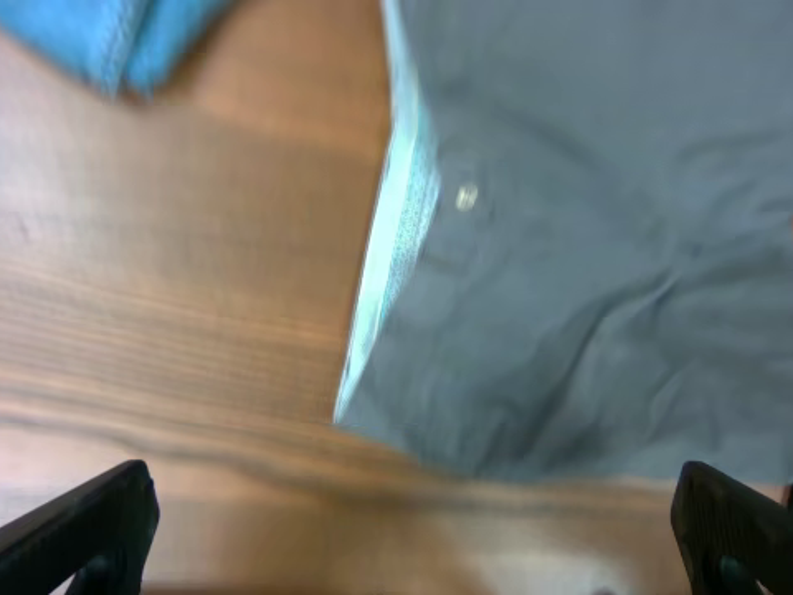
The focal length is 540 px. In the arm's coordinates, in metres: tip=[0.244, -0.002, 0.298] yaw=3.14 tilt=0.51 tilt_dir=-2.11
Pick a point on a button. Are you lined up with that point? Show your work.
Button: at (468, 192)
Where the gripper would land: (299, 332)
Offset right in the image ≈ 0.134 m
Offset up in the image ≈ 0.112 m
Image right, in the arm's axes = (cos(yaw), sin(yaw)) = (cos(3.14), sin(3.14)) = (-1.000, 0.002)
Image up, in the arm's axes = (-sin(yaw), cos(yaw)) = (-0.002, -1.000)
Move = offset right · image right + offset up · image up = 0.134 · (-1.000, 0.002) + 0.112 · (-0.002, -1.000) = (-0.134, -0.112) m
New position = tip + move = (0.244, -0.002) + (-0.134, -0.112) = (0.110, -0.114) m
Distance to move = √((-0.134)² + (-0.112)²) = 0.175 m
Lined up (within 0.02 m)? 0.175 ≥ 0.02, so no
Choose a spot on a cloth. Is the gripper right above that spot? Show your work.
Cloth: at (622, 336)
Where the gripper would land: (299, 332)
Offset right in the image ≈ 0.283 m
Offset up in the image ≈ -0.008 m
Image right, in the arm's axes = (cos(yaw), sin(yaw)) = (cos(3.14), sin(3.14)) = (-1.000, 0.002)
Image up, in the arm's axes = (-sin(yaw), cos(yaw)) = (-0.002, -1.000)
Move = offset right · image right + offset up · image up = 0.283 · (-1.000, 0.002) + (-0.008) · (-0.002, -1.000) = (-0.283, 0.009) m
New position = tip + move = (0.244, -0.002) + (-0.283, 0.009) = (-0.039, 0.007) m
Distance to move = √((-0.283)² + 0.009²) = 0.283 m
Lined up (within 0.02 m)? 0.283 ≥ 0.02, so no
